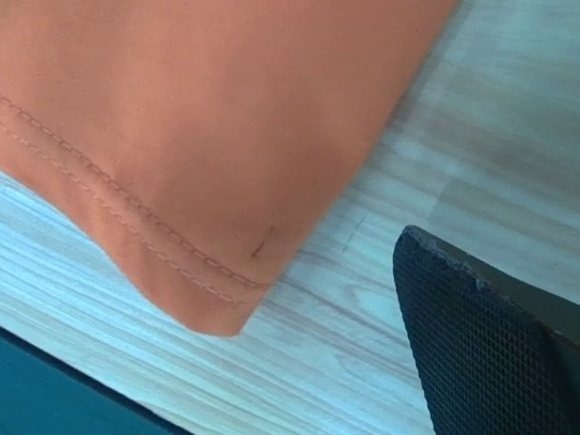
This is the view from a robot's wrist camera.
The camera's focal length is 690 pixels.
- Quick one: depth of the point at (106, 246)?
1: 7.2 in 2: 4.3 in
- 1
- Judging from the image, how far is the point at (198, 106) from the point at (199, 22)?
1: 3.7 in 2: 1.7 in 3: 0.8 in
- 3
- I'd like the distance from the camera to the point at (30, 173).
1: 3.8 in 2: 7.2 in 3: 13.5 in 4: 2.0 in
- 2
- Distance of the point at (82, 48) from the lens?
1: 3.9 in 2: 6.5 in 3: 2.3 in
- 2
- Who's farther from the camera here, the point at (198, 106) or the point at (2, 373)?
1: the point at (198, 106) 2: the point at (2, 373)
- 2
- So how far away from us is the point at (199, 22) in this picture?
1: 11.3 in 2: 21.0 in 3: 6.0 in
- 3
